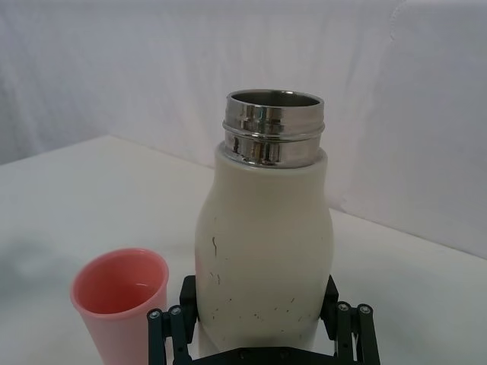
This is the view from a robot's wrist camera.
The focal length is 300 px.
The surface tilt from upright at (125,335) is 7°.
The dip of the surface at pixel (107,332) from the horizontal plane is 83°.
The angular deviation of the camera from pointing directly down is 63°.
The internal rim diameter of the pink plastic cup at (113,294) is 6.2cm.
